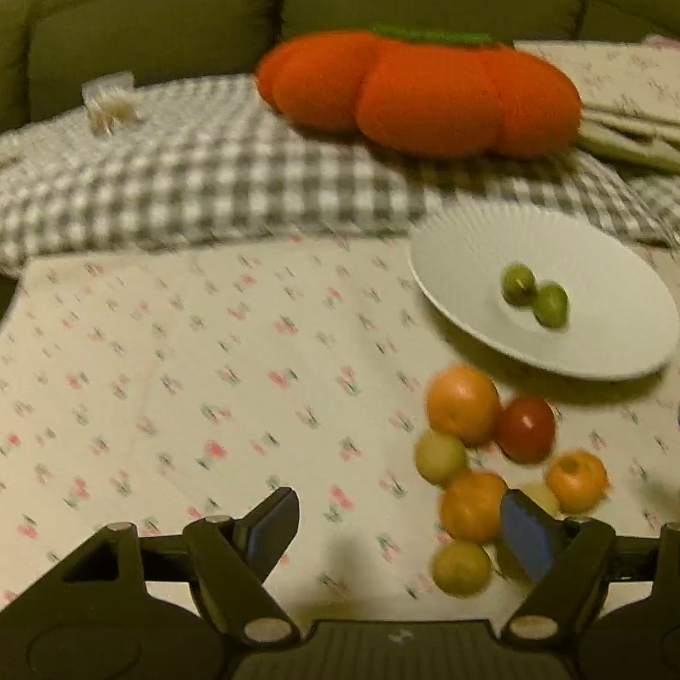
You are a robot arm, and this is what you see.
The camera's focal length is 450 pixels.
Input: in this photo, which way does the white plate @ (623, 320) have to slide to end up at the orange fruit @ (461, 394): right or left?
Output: Left.
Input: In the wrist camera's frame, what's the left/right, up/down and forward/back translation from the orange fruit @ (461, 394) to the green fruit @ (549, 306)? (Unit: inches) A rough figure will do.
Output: Right by 3 inches / up by 2 inches / forward by 3 inches.
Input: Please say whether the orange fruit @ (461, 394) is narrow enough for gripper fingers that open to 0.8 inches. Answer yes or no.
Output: No.
